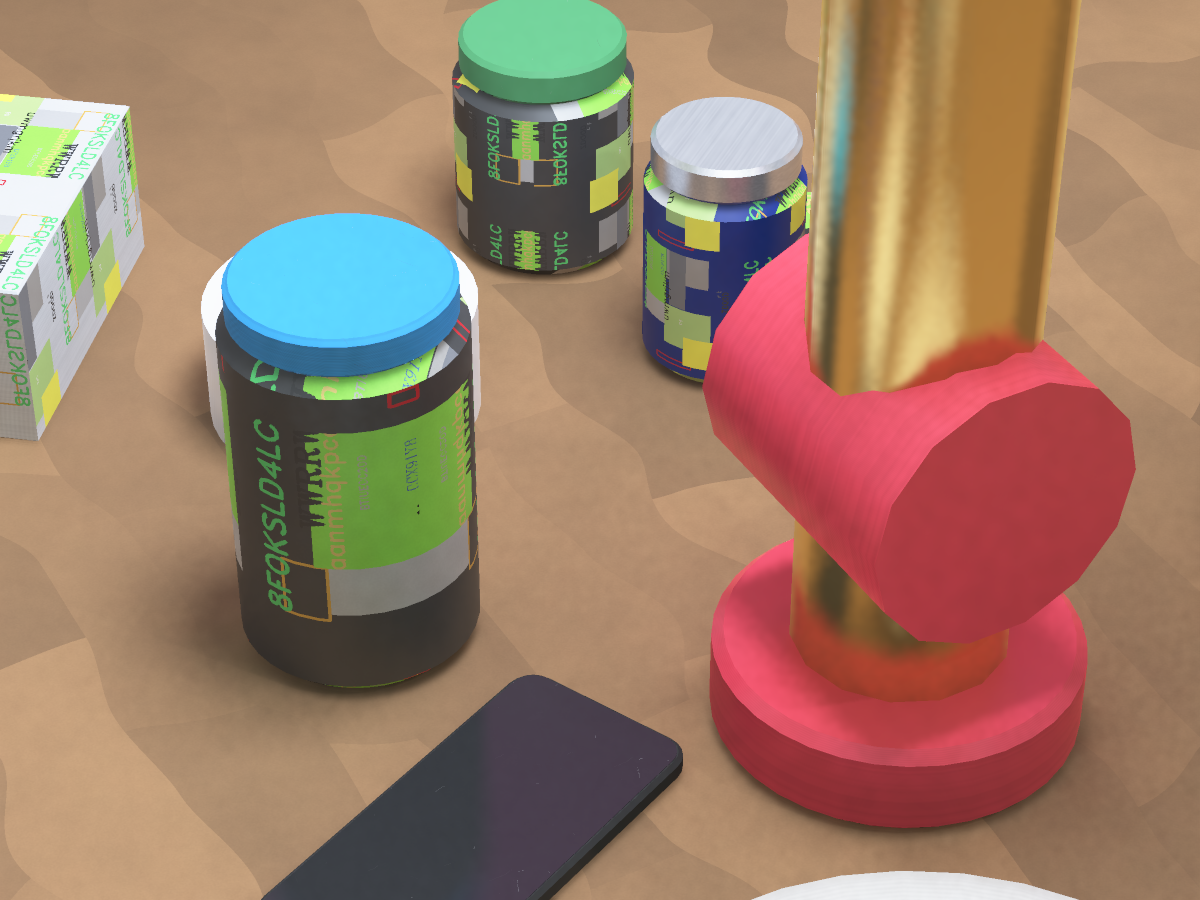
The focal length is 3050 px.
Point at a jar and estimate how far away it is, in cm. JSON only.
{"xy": [543, 134], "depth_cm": 121.3}
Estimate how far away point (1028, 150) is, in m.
0.879
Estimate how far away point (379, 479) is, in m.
0.995
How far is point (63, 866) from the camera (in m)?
0.986
